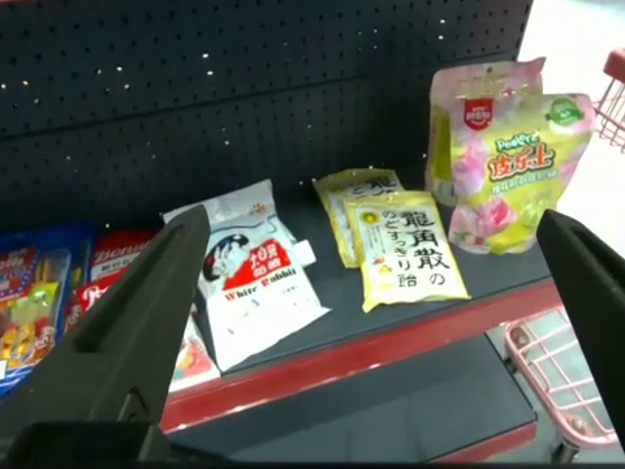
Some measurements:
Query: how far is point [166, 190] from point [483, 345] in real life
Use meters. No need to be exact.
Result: around 0.70 m
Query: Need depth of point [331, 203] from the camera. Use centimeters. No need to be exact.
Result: around 63 cm
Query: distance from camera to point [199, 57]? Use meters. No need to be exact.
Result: around 0.53 m
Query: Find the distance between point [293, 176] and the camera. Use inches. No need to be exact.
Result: around 27 in
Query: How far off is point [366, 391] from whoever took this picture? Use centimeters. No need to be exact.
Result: around 84 cm
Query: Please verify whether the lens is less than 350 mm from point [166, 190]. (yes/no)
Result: no
